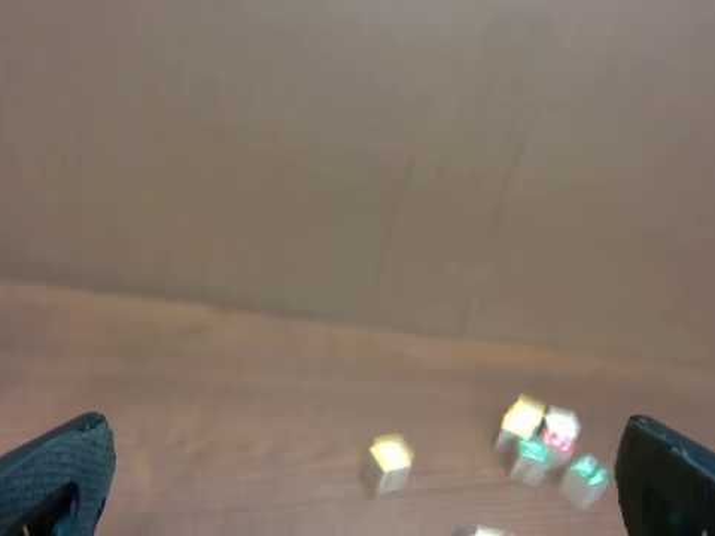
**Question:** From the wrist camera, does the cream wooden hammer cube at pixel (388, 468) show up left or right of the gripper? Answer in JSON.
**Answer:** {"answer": "right"}

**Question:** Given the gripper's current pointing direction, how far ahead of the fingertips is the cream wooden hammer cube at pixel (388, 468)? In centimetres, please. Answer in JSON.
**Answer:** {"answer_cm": 23.3}

